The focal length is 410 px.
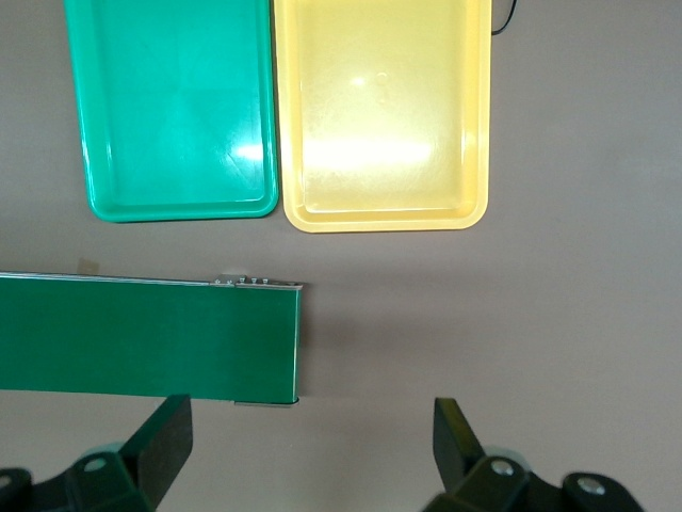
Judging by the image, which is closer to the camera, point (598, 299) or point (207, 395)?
point (207, 395)

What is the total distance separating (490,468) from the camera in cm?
10.4

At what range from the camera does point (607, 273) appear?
57.2 cm

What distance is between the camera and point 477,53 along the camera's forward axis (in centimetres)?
51.3

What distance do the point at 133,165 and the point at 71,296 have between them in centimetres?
18.7

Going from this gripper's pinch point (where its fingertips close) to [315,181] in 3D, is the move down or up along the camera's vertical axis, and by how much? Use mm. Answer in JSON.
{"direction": "up", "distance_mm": 162}

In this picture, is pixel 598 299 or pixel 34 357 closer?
pixel 34 357

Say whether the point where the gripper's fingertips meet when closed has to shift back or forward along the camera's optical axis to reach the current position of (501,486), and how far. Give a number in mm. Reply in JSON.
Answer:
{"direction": "back", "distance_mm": 67}

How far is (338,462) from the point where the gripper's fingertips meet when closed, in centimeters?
51.5

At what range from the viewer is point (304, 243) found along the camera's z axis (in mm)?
570

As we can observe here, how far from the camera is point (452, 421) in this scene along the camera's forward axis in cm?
12.7

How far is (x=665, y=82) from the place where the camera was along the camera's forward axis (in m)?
0.535

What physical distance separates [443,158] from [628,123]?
0.249 m

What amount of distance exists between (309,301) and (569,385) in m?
0.397

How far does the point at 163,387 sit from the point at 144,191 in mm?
263

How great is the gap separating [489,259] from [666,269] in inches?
9.81

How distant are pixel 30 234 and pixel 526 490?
682 mm

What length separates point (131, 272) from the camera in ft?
1.898

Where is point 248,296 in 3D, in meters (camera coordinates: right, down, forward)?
(-0.117, 0.047, 0.510)

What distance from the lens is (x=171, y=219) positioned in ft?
1.787

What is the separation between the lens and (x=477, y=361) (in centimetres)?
59.1

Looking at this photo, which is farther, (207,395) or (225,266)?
(225,266)

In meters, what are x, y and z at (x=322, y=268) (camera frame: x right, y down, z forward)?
(-0.030, 0.015, 0.575)

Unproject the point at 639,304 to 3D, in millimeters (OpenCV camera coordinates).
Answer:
(419, 66, 578)

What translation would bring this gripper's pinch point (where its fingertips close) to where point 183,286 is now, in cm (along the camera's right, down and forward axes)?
(-18.7, -2.4, 34.4)
